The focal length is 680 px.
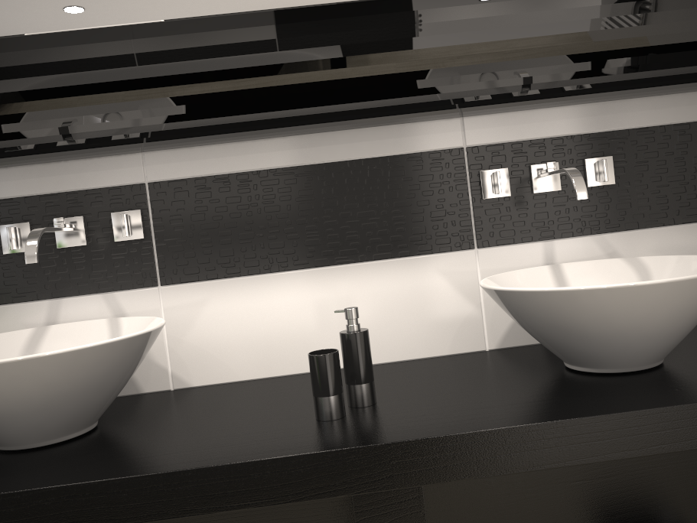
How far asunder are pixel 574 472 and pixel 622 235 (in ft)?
2.12

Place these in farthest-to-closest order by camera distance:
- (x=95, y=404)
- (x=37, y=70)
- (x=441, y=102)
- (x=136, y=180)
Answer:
1. (x=136, y=180)
2. (x=441, y=102)
3. (x=37, y=70)
4. (x=95, y=404)

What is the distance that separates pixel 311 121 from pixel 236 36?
0.92ft

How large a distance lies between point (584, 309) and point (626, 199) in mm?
657

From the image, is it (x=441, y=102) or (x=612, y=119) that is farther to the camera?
(x=612, y=119)

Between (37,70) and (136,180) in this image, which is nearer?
(37,70)

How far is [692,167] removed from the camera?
185 cm

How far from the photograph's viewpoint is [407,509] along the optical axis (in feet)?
3.93

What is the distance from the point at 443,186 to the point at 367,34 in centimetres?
47

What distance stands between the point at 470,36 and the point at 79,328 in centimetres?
122

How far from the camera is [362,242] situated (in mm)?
1827

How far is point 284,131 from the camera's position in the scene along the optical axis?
1.74 meters

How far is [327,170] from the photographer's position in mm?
1814

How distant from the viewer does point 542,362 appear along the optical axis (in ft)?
5.37

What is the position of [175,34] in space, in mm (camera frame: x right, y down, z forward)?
(-392, -515, 1533)

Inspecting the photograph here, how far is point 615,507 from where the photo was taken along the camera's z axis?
1697mm

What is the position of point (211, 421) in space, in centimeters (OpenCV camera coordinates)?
(-29, 34, 146)

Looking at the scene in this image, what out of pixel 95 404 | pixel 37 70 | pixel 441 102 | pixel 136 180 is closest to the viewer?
pixel 95 404

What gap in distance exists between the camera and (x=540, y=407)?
1280 mm

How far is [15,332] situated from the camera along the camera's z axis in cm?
172

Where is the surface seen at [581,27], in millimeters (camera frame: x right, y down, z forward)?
(550, -552, 1579)

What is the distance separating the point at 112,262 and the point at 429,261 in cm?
85

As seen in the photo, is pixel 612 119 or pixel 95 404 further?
pixel 612 119
